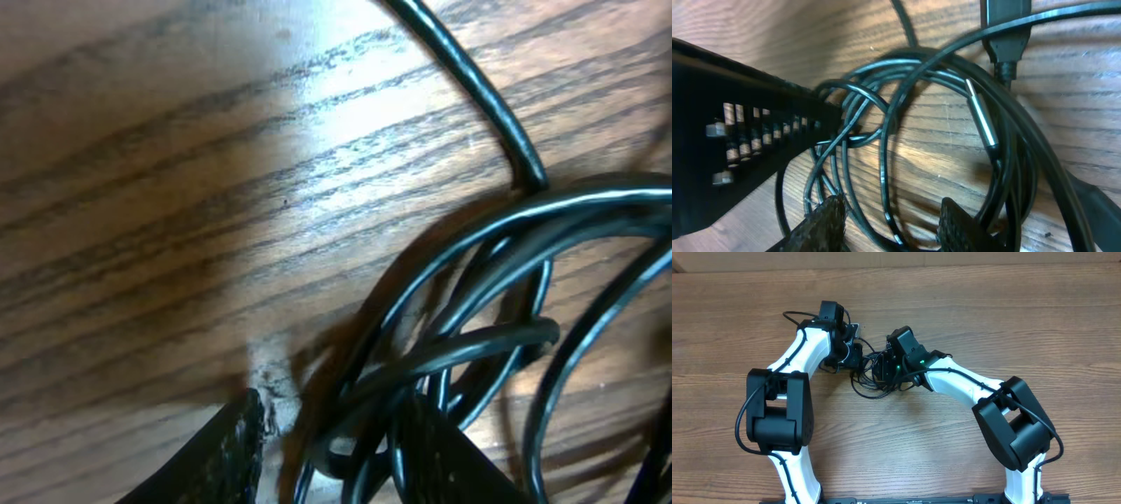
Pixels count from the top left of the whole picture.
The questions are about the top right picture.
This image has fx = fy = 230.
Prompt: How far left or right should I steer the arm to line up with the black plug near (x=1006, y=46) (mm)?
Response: 44 millimeters to the right or so.

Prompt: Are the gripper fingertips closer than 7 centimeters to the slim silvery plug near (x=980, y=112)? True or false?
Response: true

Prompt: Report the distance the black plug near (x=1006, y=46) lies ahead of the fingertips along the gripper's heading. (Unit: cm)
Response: I'd say 2.2 centimeters.

